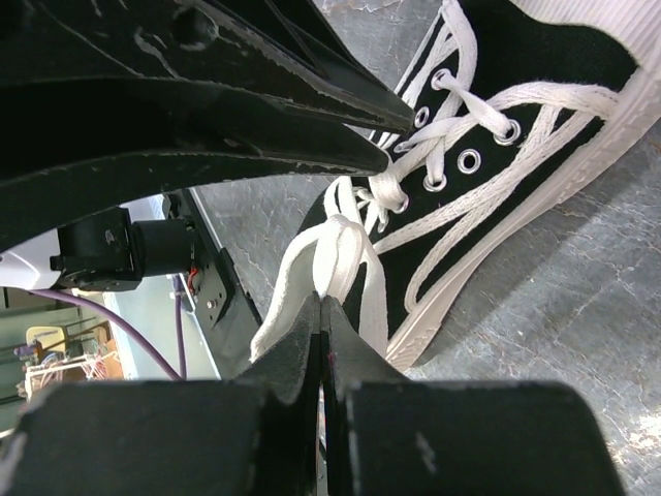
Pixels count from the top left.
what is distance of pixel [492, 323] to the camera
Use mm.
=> ~198 millimeters.
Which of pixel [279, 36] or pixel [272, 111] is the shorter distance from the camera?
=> Pixel [279, 36].
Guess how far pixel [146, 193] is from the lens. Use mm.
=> ~109 millimeters.
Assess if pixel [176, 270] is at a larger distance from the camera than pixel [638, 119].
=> Yes.
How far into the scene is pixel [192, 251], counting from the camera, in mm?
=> ~451 millimeters.
